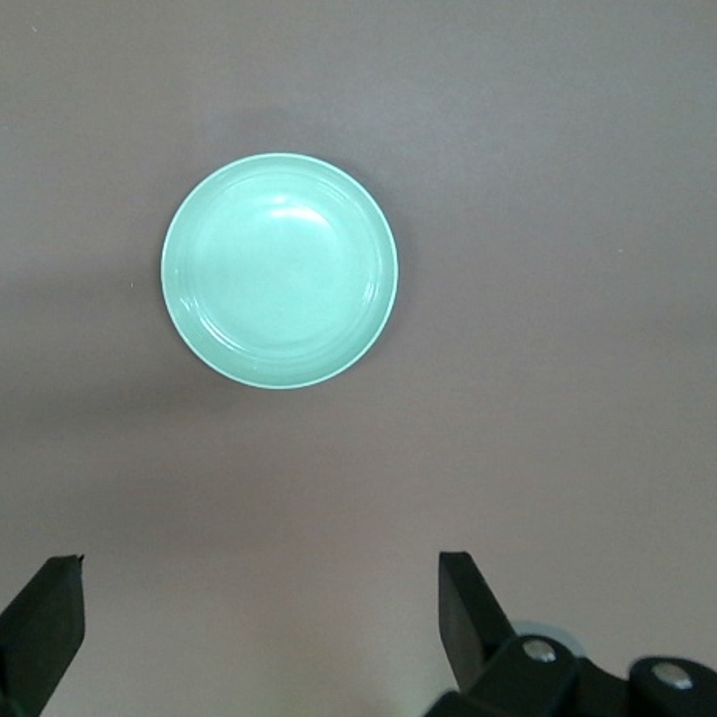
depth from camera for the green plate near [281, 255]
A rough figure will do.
53 cm
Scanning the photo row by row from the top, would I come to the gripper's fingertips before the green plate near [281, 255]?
no
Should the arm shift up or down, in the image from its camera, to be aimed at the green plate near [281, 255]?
up
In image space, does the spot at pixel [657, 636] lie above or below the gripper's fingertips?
below
